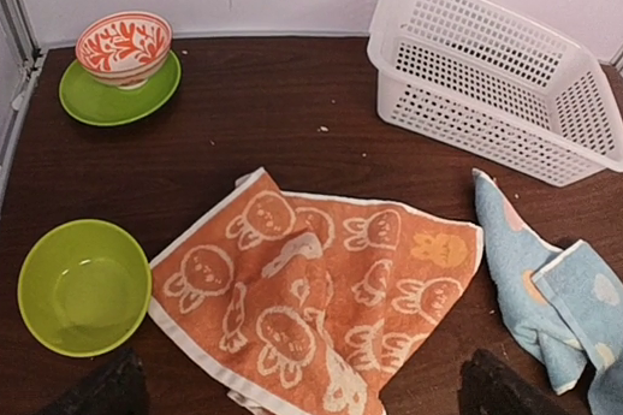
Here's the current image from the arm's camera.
Query: With x growing to the right, is centre_x minus the blue towel at 569,310's x greater than zero?
A. no
B. yes
Result: A. no
Query: Suppose a half-photo thumbnail must exclude the green plate at 93,102. Which half, left or right, should it show?
A. right
B. left
Result: A. right
